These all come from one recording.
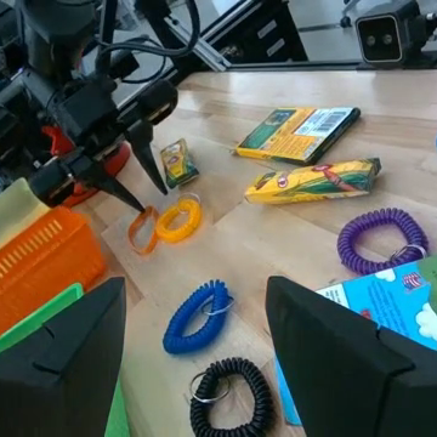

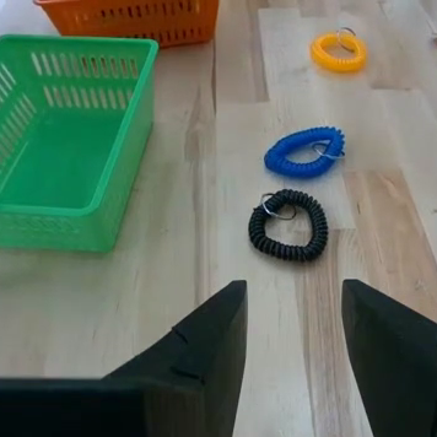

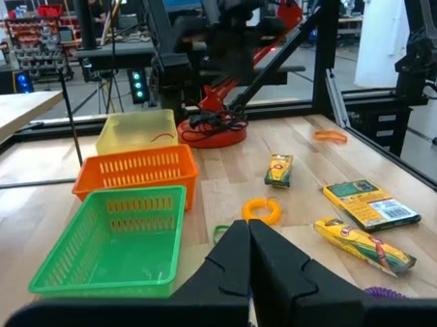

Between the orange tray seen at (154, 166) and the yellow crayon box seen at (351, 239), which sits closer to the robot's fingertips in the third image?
the yellow crayon box
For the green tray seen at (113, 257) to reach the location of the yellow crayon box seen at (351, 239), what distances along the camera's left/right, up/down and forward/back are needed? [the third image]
right by 25.1 centimetres, up by 2.5 centimetres, back by 2.9 centimetres
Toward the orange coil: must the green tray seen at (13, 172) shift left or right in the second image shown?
right
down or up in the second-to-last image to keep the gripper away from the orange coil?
down
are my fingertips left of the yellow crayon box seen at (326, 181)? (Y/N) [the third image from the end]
Y
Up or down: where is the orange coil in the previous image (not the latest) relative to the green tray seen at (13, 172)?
up
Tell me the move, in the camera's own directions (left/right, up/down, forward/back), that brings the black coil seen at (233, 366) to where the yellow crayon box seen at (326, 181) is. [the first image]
right by 7.6 centimetres, up by 11.3 centimetres, forward by 5.1 centimetres
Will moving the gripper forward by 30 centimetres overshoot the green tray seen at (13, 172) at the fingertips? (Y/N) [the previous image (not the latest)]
Y
